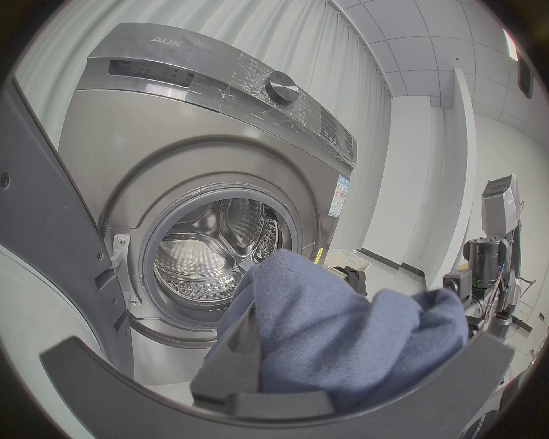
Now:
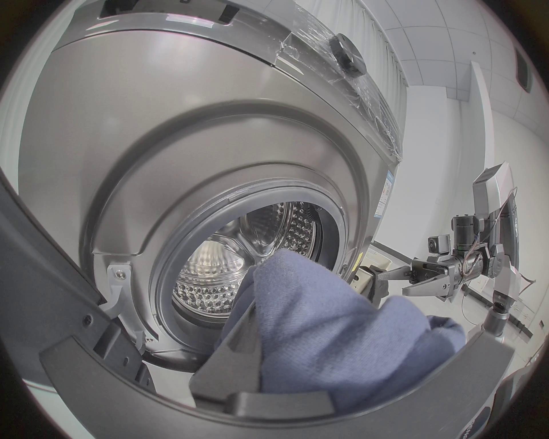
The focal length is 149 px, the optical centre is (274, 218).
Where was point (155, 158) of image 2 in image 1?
[151, 171]
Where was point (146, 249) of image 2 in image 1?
[141, 225]
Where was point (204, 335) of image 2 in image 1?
[180, 312]
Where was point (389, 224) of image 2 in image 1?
[376, 231]
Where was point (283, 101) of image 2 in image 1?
[226, 134]
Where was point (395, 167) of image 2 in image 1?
[350, 172]
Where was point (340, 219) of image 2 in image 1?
[288, 216]
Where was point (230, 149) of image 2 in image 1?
[193, 166]
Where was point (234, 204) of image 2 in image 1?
[196, 199]
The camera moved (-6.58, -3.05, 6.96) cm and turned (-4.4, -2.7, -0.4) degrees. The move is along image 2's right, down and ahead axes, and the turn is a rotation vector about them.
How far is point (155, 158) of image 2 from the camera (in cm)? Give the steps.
Match in image 1: (151, 171)
Lens distortion: too large to triangulate
Depth ≈ 8.4 cm
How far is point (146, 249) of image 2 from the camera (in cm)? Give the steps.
Match in image 1: (141, 225)
Lens distortion: too large to triangulate
Depth ≈ 10.1 cm
